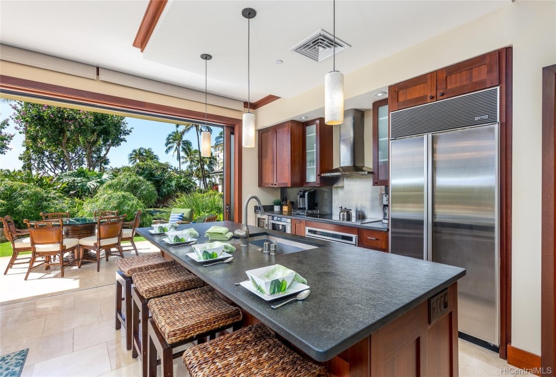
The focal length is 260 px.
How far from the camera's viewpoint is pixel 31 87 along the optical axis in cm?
310

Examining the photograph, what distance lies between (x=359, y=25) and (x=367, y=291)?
2.20m

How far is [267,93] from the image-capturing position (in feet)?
13.9

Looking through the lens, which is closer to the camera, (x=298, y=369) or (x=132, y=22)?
(x=298, y=369)

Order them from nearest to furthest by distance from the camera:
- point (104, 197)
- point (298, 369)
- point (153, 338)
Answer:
point (298, 369) → point (153, 338) → point (104, 197)

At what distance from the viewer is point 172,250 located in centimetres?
183

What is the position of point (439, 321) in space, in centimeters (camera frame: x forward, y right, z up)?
(130, 80, -66)

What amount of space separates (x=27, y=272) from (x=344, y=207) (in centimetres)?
479

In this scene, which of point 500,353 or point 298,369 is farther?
point 500,353

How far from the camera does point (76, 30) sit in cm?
264

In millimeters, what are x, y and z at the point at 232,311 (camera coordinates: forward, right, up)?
(1422, -243, -663)

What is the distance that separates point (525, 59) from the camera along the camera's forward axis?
1.93m

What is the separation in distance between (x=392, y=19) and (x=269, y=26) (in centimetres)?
102

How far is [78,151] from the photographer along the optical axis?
6770 mm

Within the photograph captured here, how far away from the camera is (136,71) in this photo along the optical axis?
3592 millimetres

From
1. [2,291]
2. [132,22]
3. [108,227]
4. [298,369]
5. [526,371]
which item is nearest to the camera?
[298,369]

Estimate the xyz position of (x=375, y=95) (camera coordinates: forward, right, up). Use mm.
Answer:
(3180, 1169, 1116)

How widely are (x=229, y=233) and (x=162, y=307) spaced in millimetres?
876

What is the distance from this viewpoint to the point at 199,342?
172 cm

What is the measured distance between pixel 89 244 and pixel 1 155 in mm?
3290

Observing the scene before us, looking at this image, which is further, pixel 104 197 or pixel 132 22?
pixel 104 197

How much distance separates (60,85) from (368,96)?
380cm

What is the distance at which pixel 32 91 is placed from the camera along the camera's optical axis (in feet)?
10.3
